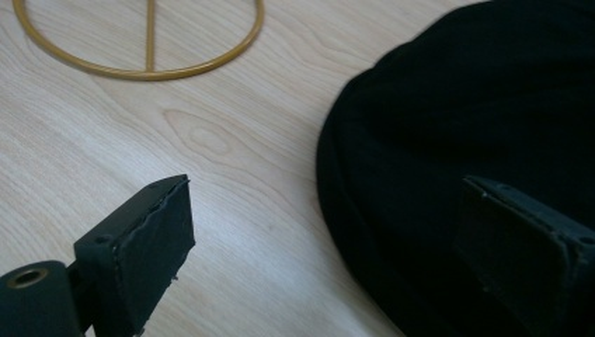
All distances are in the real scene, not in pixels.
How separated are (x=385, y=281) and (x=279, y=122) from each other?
0.107 metres

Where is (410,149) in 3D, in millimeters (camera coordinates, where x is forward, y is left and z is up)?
(128, -48, 8)

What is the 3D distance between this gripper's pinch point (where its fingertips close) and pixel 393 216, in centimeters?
3.4

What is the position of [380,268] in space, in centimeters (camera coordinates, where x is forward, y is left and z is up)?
(12.8, -3.6, -4.2)

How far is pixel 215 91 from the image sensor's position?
18.8 centimetres

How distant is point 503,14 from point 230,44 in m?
0.157

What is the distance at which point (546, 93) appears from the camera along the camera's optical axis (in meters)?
0.114

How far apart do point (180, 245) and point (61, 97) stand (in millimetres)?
139

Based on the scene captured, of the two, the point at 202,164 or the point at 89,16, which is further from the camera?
the point at 89,16

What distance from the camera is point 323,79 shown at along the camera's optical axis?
0.213 meters

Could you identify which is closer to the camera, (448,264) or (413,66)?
(448,264)

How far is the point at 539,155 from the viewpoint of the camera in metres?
0.115

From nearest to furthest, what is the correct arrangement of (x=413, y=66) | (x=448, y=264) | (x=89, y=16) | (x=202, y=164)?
(x=448, y=264)
(x=413, y=66)
(x=202, y=164)
(x=89, y=16)

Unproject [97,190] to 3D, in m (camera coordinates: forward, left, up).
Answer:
(0.145, 0.095, -0.010)

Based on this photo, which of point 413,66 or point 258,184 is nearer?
point 413,66

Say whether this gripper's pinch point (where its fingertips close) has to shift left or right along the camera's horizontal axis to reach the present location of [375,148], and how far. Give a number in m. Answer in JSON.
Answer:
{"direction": "right", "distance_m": 0.025}

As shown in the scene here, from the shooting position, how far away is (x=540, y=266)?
0.200 ft

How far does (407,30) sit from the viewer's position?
0.866ft

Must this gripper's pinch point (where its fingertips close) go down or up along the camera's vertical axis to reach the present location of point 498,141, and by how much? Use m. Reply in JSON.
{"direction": "up", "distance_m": 0.019}

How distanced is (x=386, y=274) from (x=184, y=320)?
0.285 feet

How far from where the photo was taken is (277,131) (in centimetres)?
18.4

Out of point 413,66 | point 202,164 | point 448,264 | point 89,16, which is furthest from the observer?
point 89,16

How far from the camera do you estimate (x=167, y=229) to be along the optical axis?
0.075 m

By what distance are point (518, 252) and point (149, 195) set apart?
0.087 metres

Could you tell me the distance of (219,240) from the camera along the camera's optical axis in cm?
14.6

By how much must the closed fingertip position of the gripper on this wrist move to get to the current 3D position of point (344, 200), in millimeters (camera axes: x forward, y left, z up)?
(20, -12, -5)

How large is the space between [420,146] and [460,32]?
0.174 ft
